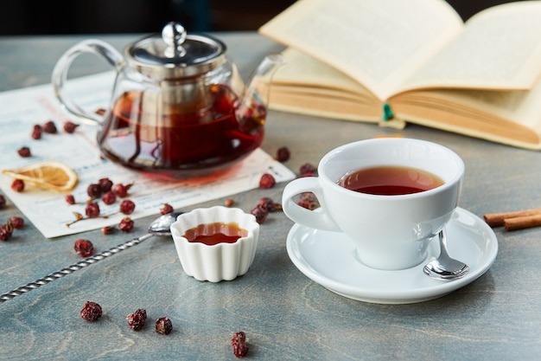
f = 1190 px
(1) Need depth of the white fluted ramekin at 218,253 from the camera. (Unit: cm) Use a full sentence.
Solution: From the lens, the white fluted ramekin at 218,253 is about 84.4 cm away.
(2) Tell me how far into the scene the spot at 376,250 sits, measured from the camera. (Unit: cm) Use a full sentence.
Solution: In camera coordinates, the spot at 376,250 has a depth of 83.2 cm.
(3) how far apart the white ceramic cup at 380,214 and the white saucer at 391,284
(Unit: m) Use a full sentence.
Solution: The 3D distance between the white ceramic cup at 380,214 and the white saucer at 391,284 comes to 0.056 m.
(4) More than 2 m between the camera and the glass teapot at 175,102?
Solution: nope
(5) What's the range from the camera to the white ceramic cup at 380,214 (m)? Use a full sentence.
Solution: Relative to the camera, the white ceramic cup at 380,214 sits at a depth of 0.800 m.
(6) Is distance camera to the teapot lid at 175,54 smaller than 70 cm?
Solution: nope
